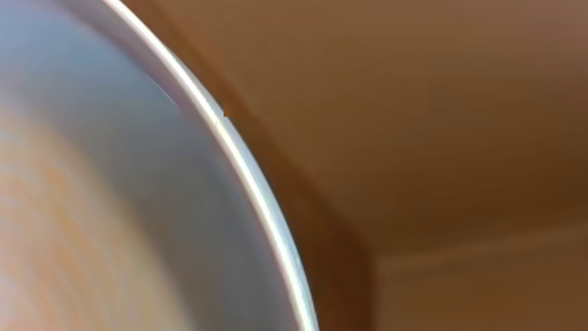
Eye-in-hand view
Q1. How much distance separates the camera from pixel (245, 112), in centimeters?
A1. 60.0 centimeters

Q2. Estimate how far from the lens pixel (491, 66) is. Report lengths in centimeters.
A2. 52.0 centimeters

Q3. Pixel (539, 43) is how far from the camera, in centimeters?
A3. 49.4 centimeters

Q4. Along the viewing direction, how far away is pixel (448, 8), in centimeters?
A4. 47.5 centimeters

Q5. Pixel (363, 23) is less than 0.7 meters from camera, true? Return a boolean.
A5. True

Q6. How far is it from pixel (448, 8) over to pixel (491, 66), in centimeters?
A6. 8.5 centimeters

